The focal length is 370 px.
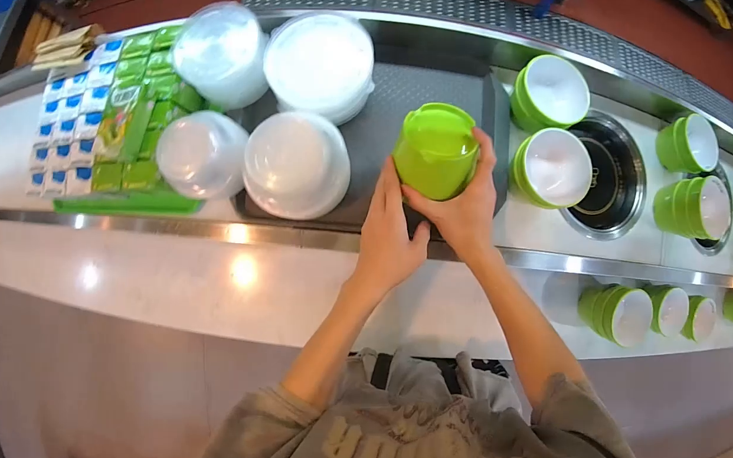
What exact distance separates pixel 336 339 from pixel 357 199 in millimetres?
230

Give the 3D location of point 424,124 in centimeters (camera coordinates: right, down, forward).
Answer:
(6.6, -12.4, 41.1)

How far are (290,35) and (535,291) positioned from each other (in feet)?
2.098

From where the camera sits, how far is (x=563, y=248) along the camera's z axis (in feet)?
1.843

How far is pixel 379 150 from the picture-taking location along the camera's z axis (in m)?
0.544

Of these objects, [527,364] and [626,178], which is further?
[626,178]

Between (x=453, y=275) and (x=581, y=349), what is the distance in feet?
1.249

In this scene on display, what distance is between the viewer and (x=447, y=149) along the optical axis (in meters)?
0.409

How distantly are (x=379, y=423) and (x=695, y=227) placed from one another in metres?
0.615

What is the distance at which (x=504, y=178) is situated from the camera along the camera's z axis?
0.514 meters

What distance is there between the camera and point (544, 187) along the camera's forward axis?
1.611ft

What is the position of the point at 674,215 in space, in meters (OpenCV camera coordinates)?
(0.562, -0.038, 0.489)

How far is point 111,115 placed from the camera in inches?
15.07

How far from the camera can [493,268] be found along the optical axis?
16.45 inches

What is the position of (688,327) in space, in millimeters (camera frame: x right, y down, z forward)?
(756, 213, 578)

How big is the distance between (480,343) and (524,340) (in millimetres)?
310

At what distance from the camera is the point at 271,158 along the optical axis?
39.2cm

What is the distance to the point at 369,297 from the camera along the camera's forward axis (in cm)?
39.6

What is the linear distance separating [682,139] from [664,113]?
11.7cm
